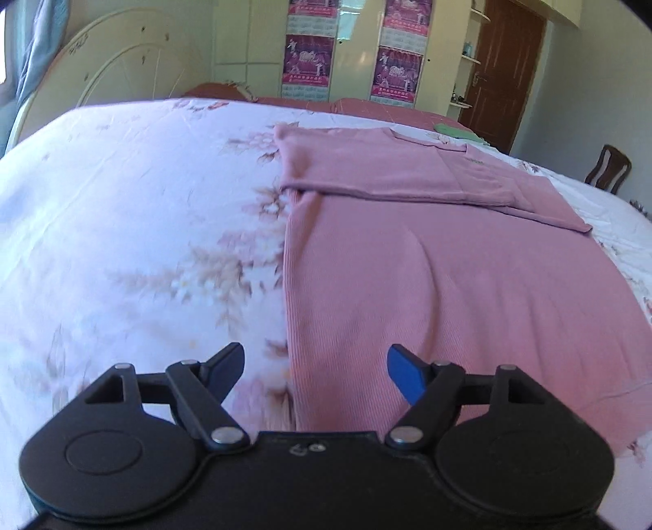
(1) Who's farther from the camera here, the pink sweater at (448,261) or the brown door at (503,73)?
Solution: The brown door
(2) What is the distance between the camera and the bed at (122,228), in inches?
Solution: Approx. 9.8 inches
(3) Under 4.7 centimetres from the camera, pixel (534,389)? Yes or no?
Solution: No
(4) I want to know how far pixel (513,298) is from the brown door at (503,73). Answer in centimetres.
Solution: Approx. 343.6 centimetres
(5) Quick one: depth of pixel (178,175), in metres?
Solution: Approx. 0.325 metres
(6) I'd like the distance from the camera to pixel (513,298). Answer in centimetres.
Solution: Approx. 23.5 centimetres
